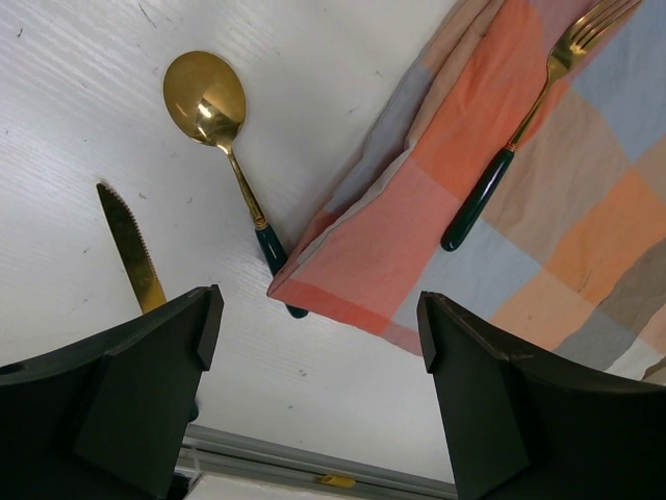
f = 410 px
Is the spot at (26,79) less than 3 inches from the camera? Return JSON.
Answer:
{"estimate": false}
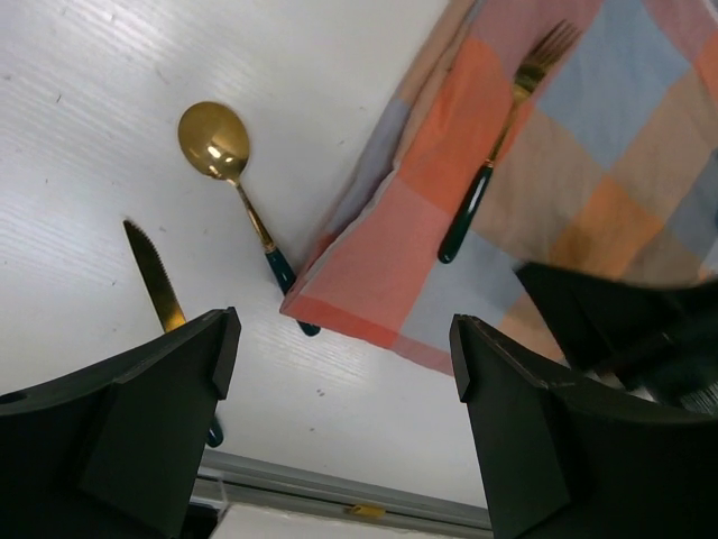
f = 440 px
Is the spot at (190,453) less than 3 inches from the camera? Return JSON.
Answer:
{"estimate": false}
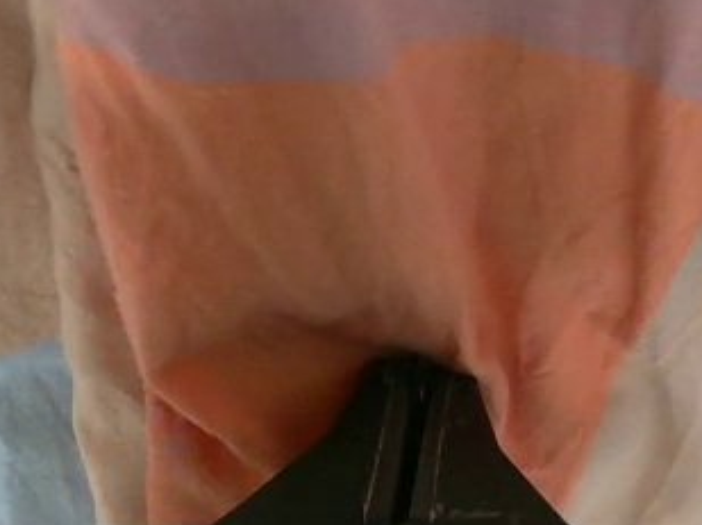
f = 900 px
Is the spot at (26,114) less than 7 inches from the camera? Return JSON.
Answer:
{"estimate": true}
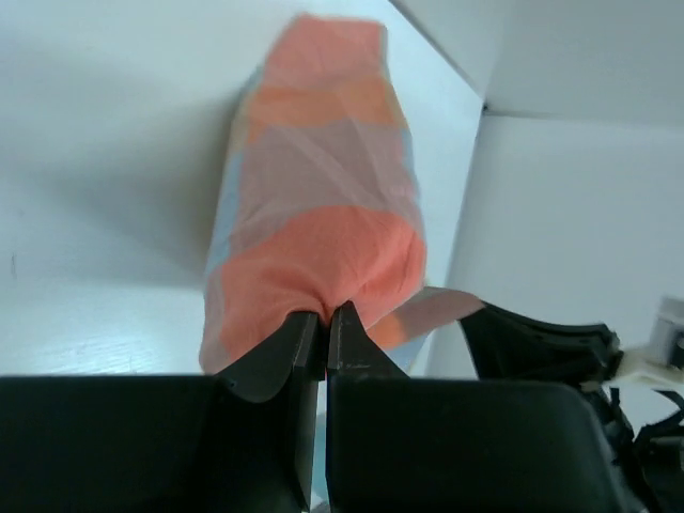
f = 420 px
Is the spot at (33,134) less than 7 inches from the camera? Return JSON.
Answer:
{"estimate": false}
